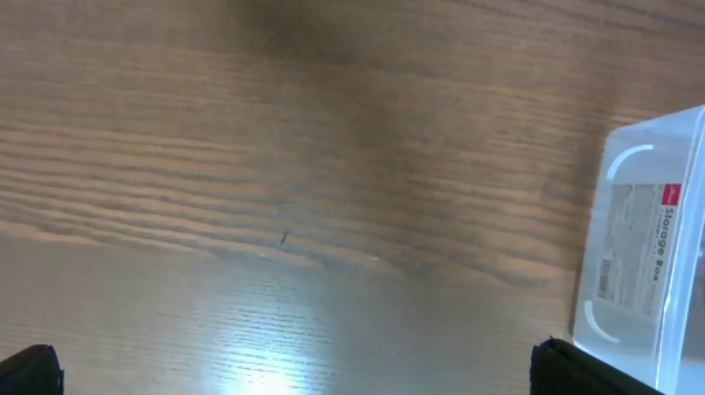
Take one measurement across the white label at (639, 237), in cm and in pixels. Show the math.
Physical span ≈ 7.4 cm
Edges: (626, 309), (649, 185)
Span in the image = sqrt((649 - 626)^2 + (309 - 185)^2) = 126 px
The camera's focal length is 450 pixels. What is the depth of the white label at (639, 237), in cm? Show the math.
Distance = focal length * physical span / span in the image = 450 * 7.4 / 126 = 26.4 cm
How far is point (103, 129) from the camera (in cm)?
31.2
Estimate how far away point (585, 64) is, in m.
0.316
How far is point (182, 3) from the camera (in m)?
0.308
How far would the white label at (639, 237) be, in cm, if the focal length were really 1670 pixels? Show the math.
Distance = focal length * physical span / span in the image = 1670 * 7.4 / 126 = 98.1 cm
